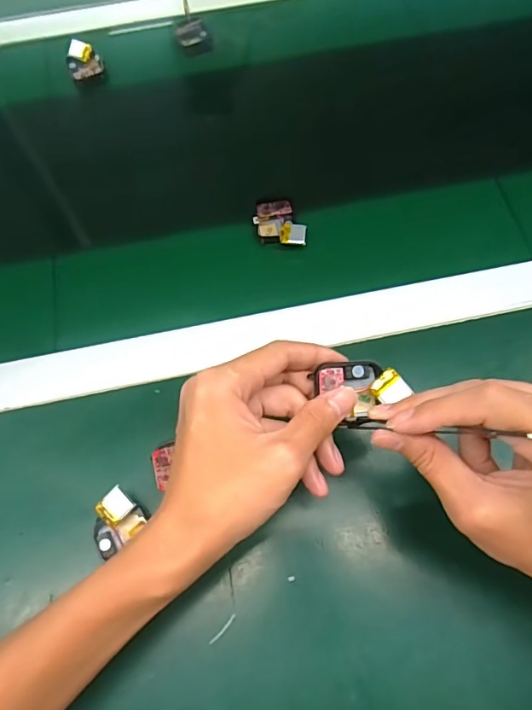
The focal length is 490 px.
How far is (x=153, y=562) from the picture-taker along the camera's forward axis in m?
0.239

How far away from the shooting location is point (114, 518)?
326 mm

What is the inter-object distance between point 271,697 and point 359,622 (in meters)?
0.069

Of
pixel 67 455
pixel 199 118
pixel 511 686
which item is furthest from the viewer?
pixel 199 118

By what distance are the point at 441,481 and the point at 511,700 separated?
15.5cm

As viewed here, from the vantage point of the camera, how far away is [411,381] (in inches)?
15.25

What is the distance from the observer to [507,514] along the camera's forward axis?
0.765 ft

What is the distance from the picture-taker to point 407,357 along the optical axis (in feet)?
1.278

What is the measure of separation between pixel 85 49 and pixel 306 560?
1.785 ft

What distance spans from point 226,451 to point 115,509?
125mm

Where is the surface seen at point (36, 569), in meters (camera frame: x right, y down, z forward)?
(-0.154, 0.144, 0.330)

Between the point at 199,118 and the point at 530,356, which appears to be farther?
the point at 199,118

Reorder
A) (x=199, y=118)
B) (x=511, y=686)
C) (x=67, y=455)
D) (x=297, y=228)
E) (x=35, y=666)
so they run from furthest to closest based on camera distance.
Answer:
(x=199, y=118)
(x=297, y=228)
(x=67, y=455)
(x=511, y=686)
(x=35, y=666)

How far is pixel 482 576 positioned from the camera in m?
0.321

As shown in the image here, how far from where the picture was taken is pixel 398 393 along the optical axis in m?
0.294

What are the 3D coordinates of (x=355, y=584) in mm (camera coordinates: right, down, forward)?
(59, 150, 322)

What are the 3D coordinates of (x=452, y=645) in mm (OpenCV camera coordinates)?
(115, 180, 304)

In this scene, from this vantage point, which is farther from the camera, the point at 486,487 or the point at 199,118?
the point at 199,118

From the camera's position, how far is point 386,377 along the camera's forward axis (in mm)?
295

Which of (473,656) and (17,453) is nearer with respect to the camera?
(473,656)

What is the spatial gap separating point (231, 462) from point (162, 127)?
3.627 ft

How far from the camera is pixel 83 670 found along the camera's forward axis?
24.8cm

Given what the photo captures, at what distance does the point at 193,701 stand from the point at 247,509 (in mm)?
148
